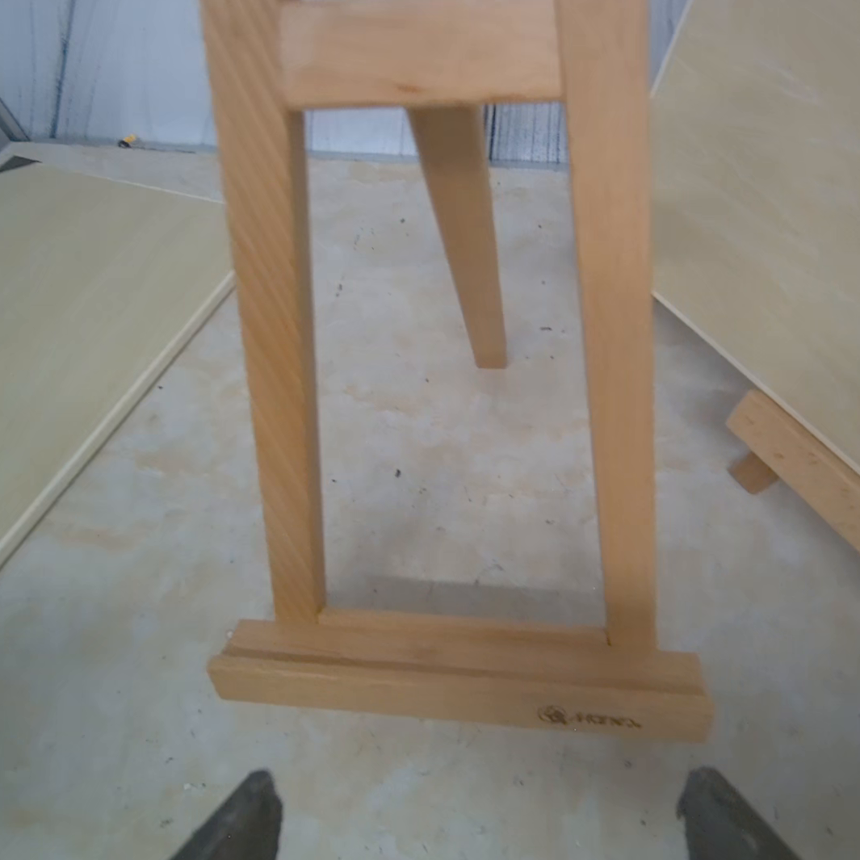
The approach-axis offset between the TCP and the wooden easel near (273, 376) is 0.097m.
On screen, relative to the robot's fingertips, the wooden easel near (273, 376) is higher.
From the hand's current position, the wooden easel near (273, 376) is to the left.
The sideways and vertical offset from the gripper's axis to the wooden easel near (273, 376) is 0.066m to the left and 0.038m up.
